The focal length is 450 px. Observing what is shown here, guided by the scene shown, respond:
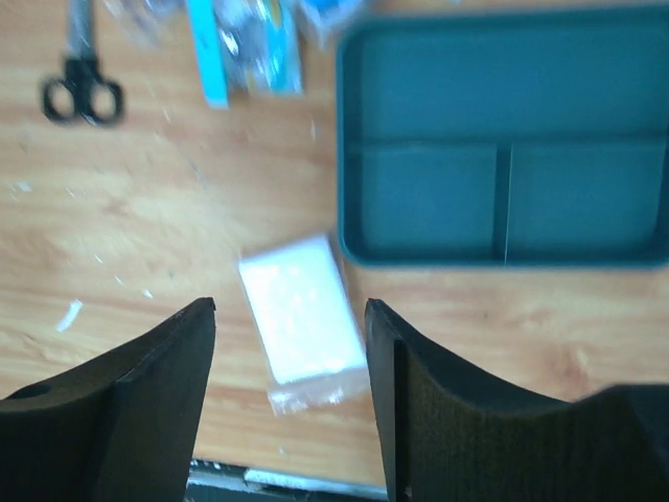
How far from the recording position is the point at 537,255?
316 millimetres

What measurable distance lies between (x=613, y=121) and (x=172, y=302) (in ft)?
1.088

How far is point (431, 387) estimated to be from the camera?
0.250 ft

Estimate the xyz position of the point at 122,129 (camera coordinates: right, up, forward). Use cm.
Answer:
(-15.5, 8.9, 31.8)

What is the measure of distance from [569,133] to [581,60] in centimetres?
4.5

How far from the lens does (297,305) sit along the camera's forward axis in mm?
313

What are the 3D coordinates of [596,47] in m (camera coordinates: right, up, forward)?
(0.164, 0.128, 0.291)

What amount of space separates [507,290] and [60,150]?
345 mm

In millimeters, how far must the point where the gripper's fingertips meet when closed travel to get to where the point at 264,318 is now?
173

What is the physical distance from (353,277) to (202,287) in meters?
0.115

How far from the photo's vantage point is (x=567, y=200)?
310 mm

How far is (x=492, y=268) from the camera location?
32.3 centimetres

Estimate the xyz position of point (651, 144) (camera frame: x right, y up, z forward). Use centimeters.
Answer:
(19.3, 6.5, 28.4)

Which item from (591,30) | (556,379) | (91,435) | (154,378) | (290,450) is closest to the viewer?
(91,435)

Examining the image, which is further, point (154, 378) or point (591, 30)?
point (591, 30)

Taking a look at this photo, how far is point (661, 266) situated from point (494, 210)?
10.3cm

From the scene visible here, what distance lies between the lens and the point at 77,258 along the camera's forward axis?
1.113 feet

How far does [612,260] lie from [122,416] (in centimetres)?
31.3

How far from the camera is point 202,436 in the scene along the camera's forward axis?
36.2 cm

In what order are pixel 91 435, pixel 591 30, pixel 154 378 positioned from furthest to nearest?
pixel 591 30, pixel 154 378, pixel 91 435

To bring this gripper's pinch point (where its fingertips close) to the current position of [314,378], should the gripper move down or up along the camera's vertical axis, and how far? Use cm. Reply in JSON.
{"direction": "down", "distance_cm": 7.5}

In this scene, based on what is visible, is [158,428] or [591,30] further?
[591,30]

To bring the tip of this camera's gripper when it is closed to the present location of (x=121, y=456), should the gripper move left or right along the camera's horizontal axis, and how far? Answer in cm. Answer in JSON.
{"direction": "left", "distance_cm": 1.8}

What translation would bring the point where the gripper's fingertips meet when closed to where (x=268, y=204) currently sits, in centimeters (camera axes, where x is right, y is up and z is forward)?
(-3.3, 5.2, 17.5)

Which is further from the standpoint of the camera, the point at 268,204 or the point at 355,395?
the point at 355,395

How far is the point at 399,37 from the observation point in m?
0.296

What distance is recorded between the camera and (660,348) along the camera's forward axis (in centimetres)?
32.8
